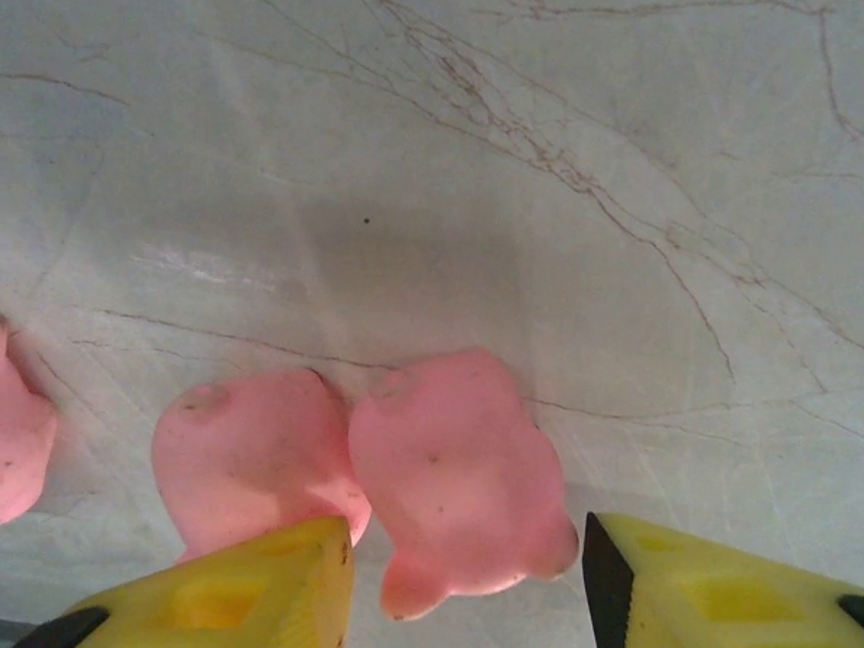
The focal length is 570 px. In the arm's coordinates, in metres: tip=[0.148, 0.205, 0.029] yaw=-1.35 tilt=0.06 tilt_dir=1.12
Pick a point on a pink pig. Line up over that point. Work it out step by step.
Pink pig: pixel (459, 474)
Spot straight below the gripper: (467, 542)
Offset right in the picture ≈ -0.001 m
Offset up in the picture ≈ 0.013 m
Picture right, in the arm's axes = (cos(yaw), sin(yaw)) = (cos(-1.35), sin(-1.35)) = (0.219, -0.976)
Picture up, in the arm's axes = (-sin(yaw), cos(yaw)) = (0.976, 0.219)
Move = offset right × picture right + offset up × picture up = -0.001 × (0.219, -0.976) + 0.013 × (0.976, 0.219) = (0.012, 0.004) m
Goal = tip + move = (0.148, 0.205) + (0.012, 0.004) = (0.160, 0.209) m
Distance to move = √(0.012² + 0.004²) = 0.013 m
Lined up already (within 0.02 m)? 0.013 < 0.02, so yes
